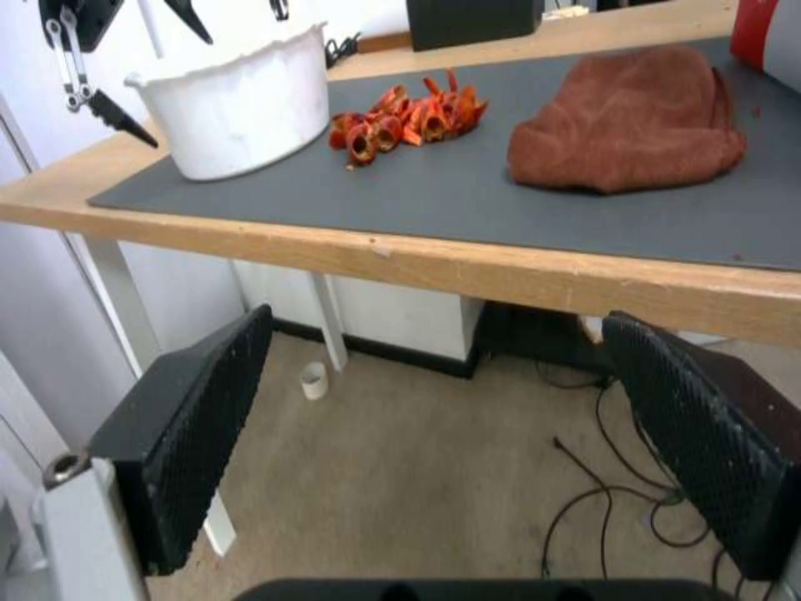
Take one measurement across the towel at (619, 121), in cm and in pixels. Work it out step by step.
Real size ≈ 16.6 cm
Edges: (512, 133), (731, 109)
Size in pixels = √((731 − 512)² + (133 − 109)²) = 220 px
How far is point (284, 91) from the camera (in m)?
0.434
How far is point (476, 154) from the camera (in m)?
0.353
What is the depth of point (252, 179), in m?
0.431
